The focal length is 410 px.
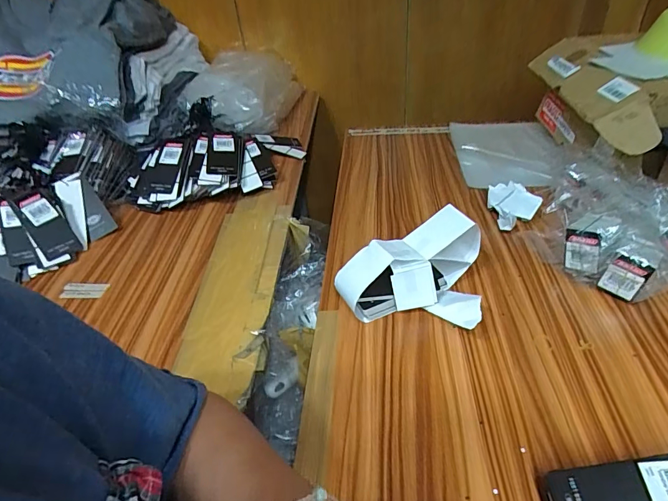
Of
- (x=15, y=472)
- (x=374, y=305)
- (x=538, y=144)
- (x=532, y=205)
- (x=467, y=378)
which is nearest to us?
(x=15, y=472)

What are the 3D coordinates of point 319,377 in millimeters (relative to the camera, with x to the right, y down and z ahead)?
(-15, 131, 420)

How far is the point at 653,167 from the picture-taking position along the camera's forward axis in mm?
559

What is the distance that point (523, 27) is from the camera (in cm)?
103.3

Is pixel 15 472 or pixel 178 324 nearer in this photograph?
pixel 15 472

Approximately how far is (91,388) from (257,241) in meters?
0.398

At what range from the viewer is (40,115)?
2.325 feet

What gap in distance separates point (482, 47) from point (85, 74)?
92.0 cm

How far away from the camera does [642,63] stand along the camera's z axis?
2.016ft

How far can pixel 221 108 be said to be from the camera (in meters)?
0.829

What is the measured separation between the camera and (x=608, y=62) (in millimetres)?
612

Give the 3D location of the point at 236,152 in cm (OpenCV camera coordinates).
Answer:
(-17.0, -17.0, 71.4)

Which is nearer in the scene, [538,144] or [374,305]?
[374,305]

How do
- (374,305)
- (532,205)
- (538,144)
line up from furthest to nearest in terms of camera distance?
(538,144) → (532,205) → (374,305)

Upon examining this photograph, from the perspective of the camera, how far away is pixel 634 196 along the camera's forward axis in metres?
0.511

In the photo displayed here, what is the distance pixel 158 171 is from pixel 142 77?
0.204 m

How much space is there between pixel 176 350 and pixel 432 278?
0.303 m

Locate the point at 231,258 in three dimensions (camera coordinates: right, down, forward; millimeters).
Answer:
(-147, 12, 587)

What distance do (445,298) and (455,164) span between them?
14.56 inches

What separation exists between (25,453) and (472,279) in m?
0.458

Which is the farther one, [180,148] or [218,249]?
[180,148]

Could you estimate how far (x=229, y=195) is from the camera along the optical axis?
27.67 inches

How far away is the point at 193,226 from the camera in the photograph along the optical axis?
0.664 meters
